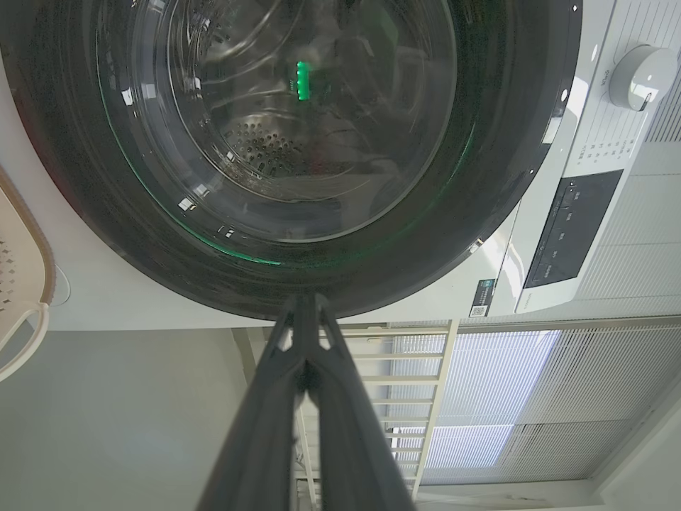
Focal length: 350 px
Tell me how far into the scene point (436, 81) sits, measured from the camera. [inches] Format: JSON
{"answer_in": 14.1}

Point (139, 18) from point (142, 277), distance, in inches? Format: JSON
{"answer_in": 11.4}

Point (436, 81) is how far from point (437, 133), in inches? Format: JSON
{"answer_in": 2.0}

Is point (115, 70) less than 20 inches out from the lens? Format: JSON
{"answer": true}

depth from camera for point (437, 133)
[inches] Format: JSON
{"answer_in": 14.9}

